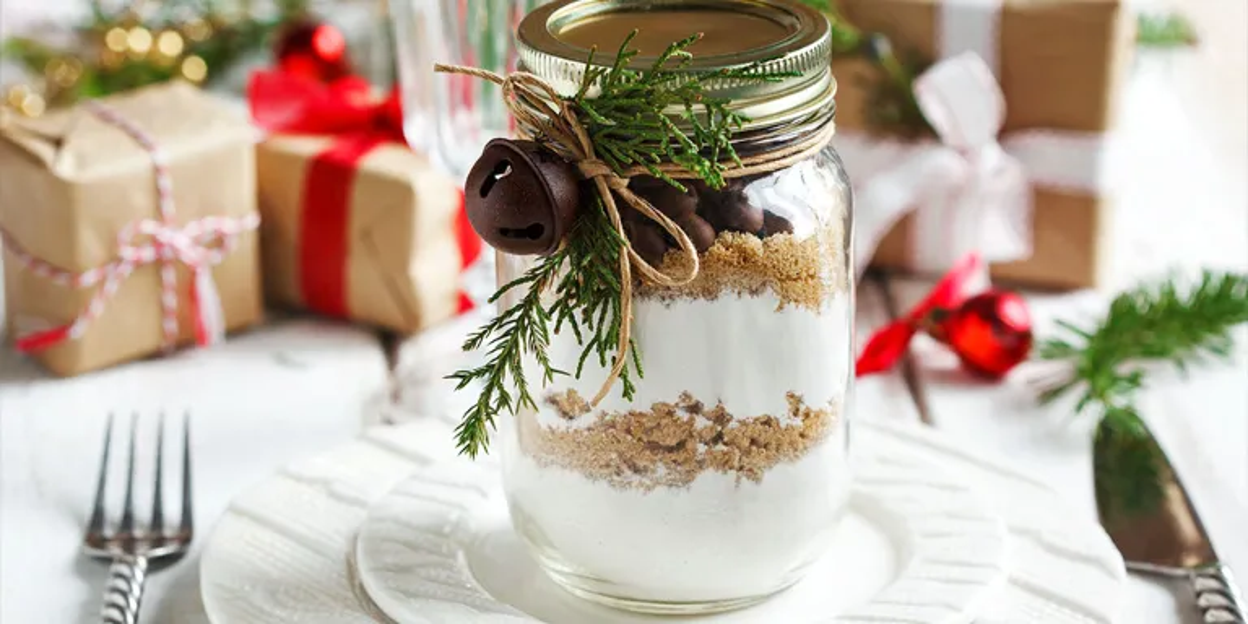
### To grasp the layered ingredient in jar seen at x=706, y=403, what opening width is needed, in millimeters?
80 millimeters

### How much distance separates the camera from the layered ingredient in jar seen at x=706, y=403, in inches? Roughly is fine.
23 inches

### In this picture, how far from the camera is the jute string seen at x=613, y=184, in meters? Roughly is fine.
0.56 meters

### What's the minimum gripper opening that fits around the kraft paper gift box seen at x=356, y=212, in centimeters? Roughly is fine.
7 centimeters

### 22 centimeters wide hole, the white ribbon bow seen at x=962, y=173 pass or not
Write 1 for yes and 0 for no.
1

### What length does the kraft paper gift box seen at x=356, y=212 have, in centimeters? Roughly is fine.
11 centimeters

